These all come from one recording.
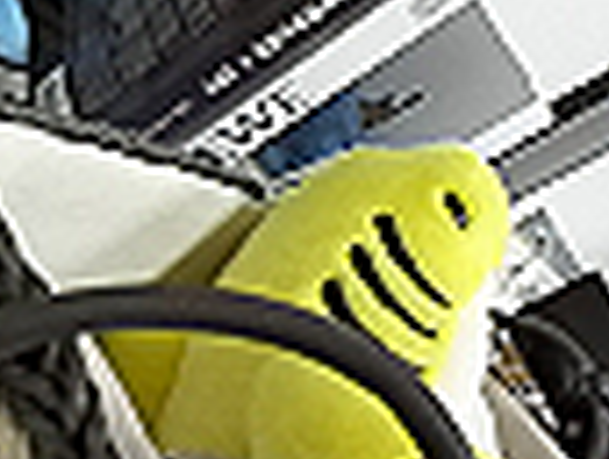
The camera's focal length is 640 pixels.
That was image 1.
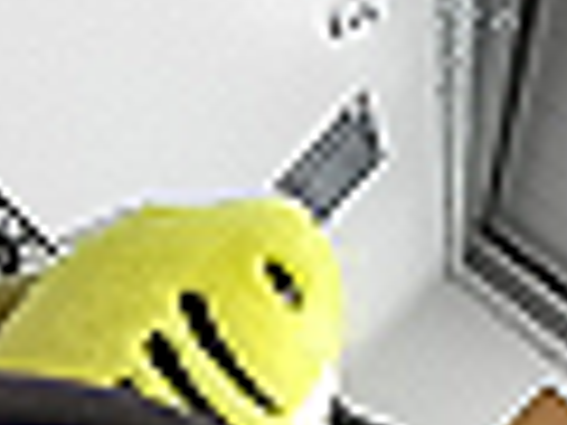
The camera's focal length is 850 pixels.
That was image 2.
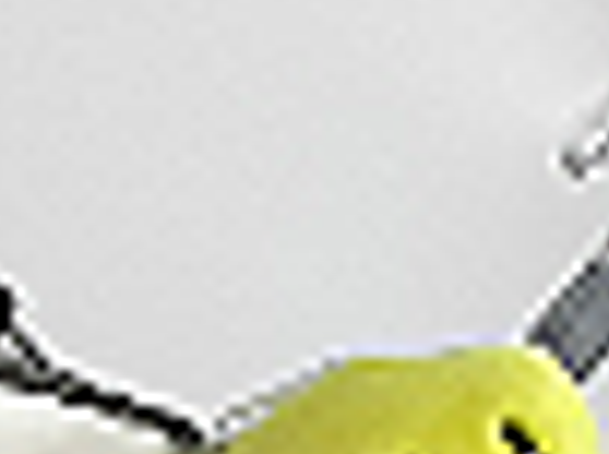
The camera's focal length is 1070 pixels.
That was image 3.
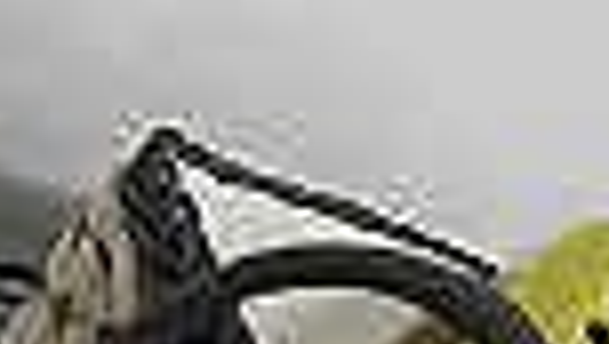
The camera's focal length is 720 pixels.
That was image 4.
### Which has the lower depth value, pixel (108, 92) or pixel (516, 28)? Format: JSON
{"value": "pixel (108, 92)"}

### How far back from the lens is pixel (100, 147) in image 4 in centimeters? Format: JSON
{"value_cm": 45.7}

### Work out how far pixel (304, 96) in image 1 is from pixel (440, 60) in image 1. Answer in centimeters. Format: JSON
{"value_cm": 22.1}

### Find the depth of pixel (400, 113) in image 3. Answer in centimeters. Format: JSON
{"value_cm": 114.4}

